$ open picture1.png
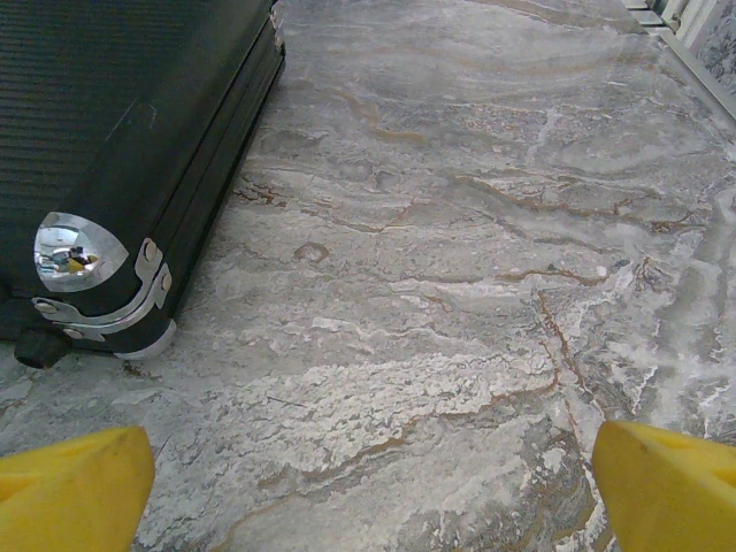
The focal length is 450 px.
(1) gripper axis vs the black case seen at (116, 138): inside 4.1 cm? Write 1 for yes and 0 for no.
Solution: 0
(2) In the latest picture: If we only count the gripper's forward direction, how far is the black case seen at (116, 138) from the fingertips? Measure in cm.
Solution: 7.5
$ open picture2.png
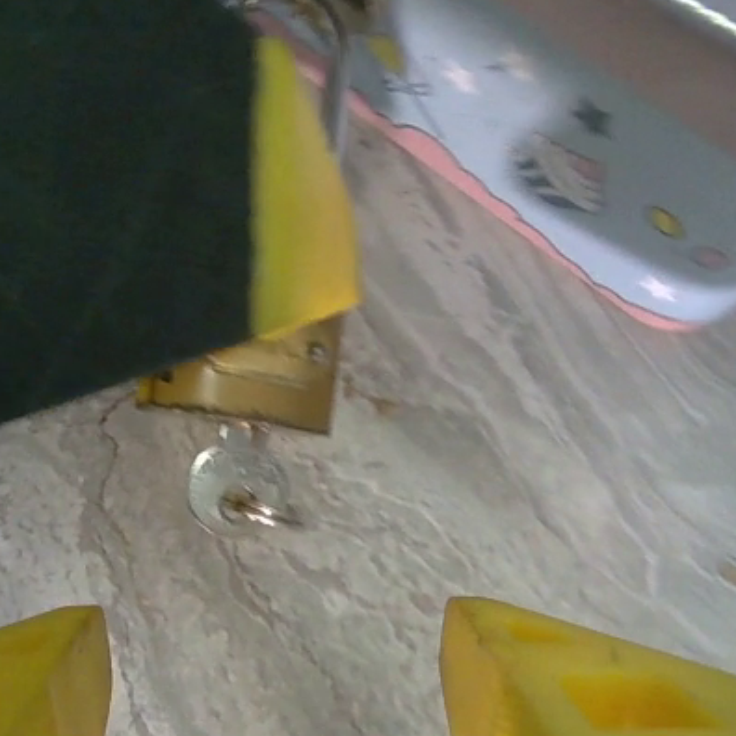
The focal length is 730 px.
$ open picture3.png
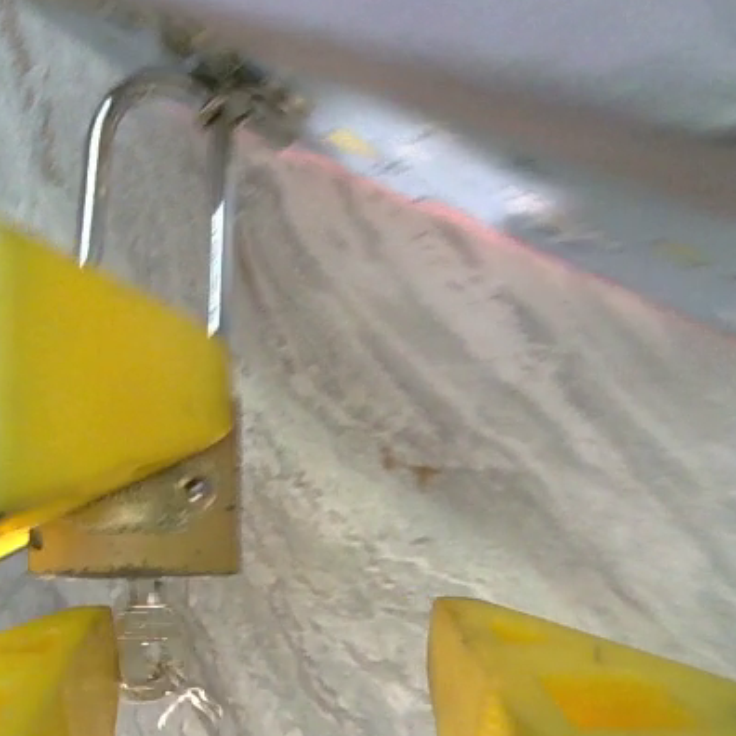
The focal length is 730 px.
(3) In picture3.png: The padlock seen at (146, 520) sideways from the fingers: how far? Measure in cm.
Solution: left: 1.8
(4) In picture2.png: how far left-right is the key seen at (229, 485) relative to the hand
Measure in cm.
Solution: left: 0.9
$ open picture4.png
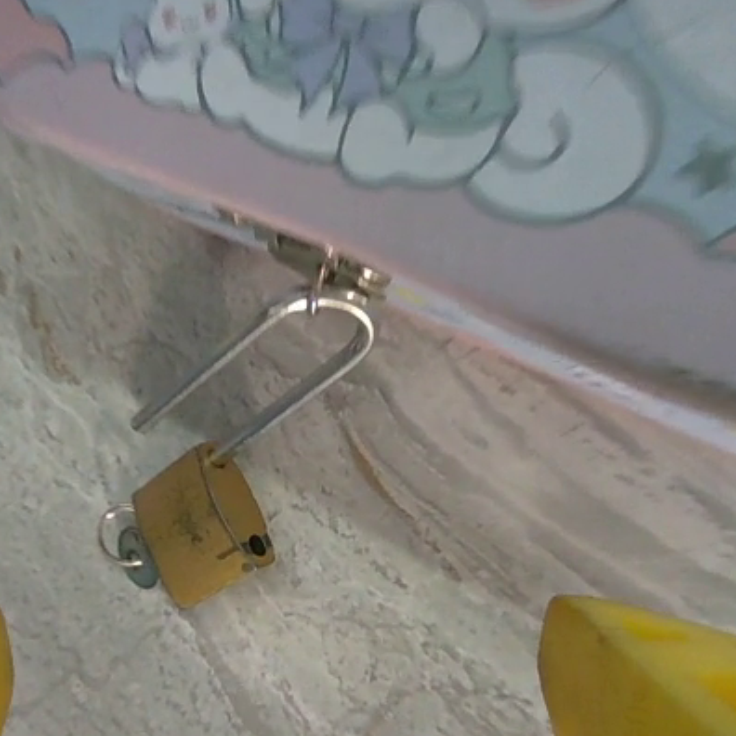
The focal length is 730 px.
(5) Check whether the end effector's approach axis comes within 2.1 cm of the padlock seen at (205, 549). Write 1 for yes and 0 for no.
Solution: 0
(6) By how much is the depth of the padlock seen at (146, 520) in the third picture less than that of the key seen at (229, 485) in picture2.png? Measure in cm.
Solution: 4.5
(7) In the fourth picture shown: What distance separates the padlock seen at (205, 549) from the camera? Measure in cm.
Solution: 15.5
